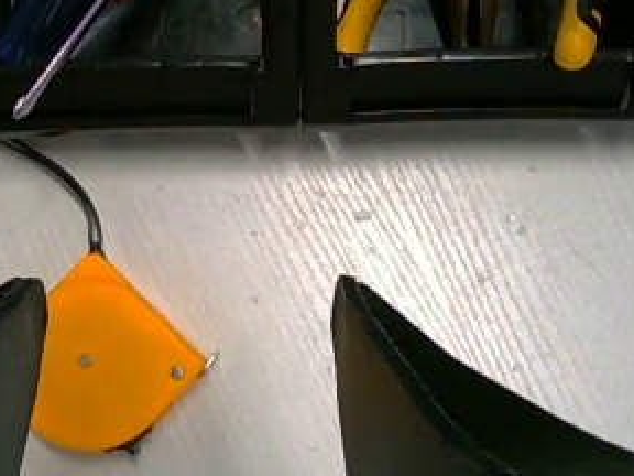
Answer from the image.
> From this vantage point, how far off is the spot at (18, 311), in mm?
130 millimetres.
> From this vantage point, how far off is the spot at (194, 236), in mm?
309 millimetres.
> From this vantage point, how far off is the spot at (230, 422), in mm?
298 millimetres.
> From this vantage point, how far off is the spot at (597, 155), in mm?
320 millimetres.
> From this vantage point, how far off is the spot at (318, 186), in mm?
314 millimetres.
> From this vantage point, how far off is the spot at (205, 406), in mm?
299 millimetres.
